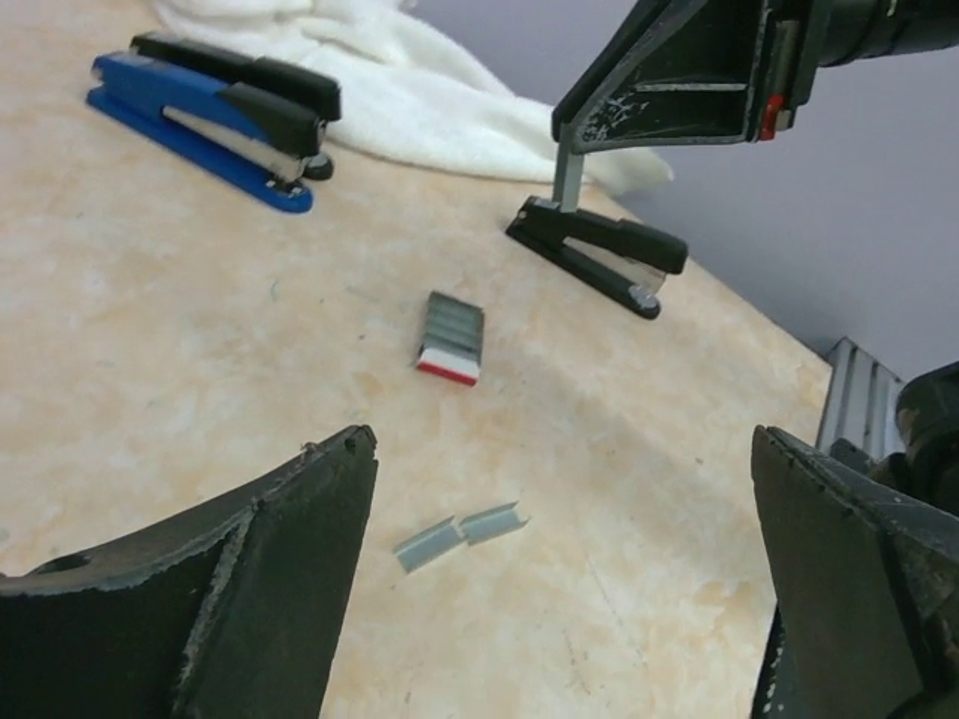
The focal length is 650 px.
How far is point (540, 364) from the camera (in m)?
0.460
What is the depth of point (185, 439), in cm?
30.0
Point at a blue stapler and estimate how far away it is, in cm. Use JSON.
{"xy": [231, 108], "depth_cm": 40.9}
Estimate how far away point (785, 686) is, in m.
0.364
